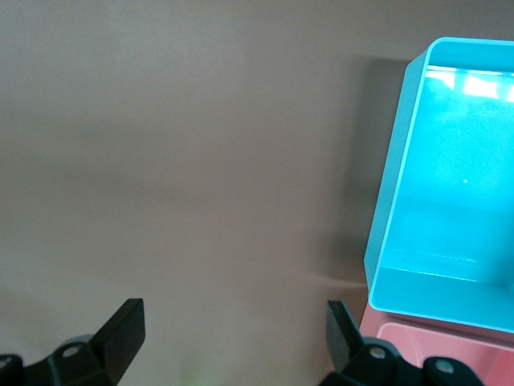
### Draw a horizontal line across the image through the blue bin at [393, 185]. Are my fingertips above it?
No.

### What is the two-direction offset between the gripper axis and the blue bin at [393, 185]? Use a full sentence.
The in-plane displacement from the gripper axis to the blue bin at [393, 185] amounts to 0.173 m right and 0.046 m up.

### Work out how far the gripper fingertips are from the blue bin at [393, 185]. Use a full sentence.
Distance from the claw tips to the blue bin at [393, 185] is estimated at 0.277 m.

